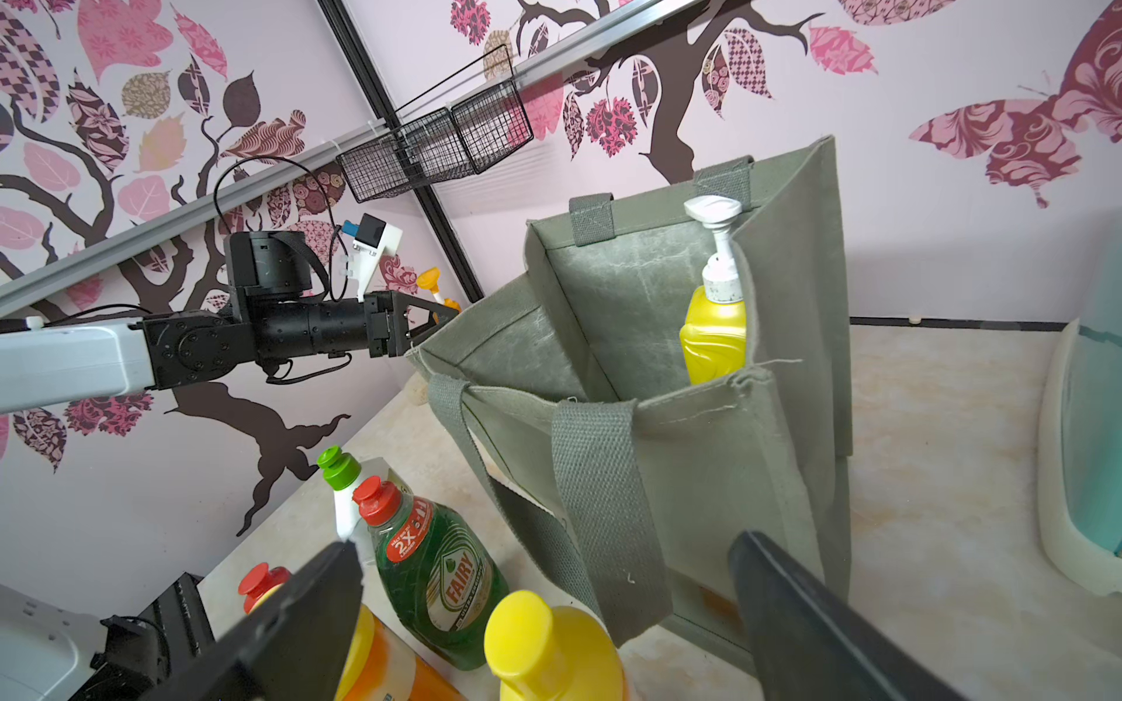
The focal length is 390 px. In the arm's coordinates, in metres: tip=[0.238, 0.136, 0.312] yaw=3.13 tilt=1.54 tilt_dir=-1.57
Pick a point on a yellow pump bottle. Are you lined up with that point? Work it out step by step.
Yellow pump bottle: pixel (714, 332)
Where the gripper would land if lowered vertically: below the image
Offset right in the image ≈ 0.097 m
Offset up in the image ≈ 0.192 m
Image right, in the arm's axes = (cos(yaw), sin(yaw)) = (cos(3.13), sin(3.13)) = (-1.000, 0.012)
Image up, in the arm's axes = (-sin(yaw), cos(yaw)) = (-0.012, -1.000)
Move = offset right · image right + offset up · image up = 0.097 · (-1.000, 0.012) + 0.192 · (-0.012, -1.000) = (-0.099, -0.191) m
Target = tip + move = (0.238, 0.136) + (-0.099, -0.191) = (0.139, -0.055) m
Distance to move = √((-0.099)² + (-0.191)²) = 0.215 m
Lined up (within 0.02 m)? 0.215 ≥ 0.02, so no
